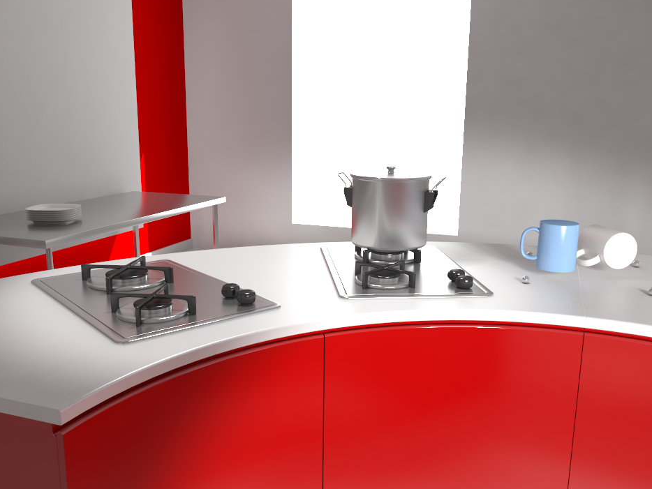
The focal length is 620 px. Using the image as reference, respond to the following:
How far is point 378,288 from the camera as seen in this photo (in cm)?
120

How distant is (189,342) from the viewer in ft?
3.05

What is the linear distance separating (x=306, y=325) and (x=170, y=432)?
27cm

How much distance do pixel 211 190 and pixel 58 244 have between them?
2.86 meters

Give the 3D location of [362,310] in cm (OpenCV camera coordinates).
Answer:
(6, 12, 109)

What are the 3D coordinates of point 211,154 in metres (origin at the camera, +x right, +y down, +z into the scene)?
(-1.00, -0.79, 5.43)

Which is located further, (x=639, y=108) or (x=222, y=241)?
(x=222, y=241)

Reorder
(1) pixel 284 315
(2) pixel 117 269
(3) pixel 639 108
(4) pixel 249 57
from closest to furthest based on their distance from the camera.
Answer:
(1) pixel 284 315 < (2) pixel 117 269 < (3) pixel 639 108 < (4) pixel 249 57

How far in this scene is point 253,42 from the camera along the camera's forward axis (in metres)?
5.10

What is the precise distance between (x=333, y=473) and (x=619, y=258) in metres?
0.75

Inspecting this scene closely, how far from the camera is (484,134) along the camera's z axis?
15.1 feet

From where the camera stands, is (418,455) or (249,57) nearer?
(418,455)

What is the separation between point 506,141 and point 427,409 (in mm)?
3774

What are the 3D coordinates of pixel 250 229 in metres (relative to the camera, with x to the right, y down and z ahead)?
(-0.66, -0.13, 5.44)

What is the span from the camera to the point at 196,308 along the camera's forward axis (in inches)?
42.3

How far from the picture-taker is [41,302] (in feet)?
3.66

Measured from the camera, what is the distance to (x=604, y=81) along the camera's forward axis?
4.27m

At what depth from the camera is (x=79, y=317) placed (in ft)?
3.37

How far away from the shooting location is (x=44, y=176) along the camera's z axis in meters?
3.57

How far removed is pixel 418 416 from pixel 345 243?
2.02ft

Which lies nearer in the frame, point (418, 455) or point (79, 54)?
point (418, 455)

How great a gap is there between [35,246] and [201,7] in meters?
3.25

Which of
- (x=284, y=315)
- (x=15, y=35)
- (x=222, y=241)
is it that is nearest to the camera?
(x=284, y=315)
